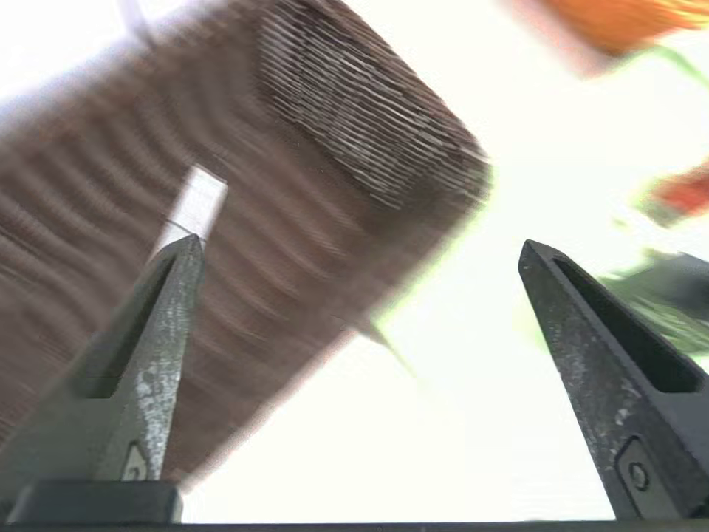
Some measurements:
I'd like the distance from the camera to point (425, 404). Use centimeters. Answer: The camera sees point (425, 404) at a depth of 33cm.
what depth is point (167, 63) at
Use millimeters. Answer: The z-distance from the camera to point (167, 63) is 278mm.
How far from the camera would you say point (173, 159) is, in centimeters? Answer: The z-distance from the camera to point (173, 159) is 33cm.
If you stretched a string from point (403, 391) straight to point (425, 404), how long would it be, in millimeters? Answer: Between point (403, 391) and point (425, 404), the distance is 17mm.
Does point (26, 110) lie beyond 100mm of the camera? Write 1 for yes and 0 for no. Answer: 1
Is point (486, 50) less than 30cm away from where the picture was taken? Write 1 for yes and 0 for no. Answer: 0
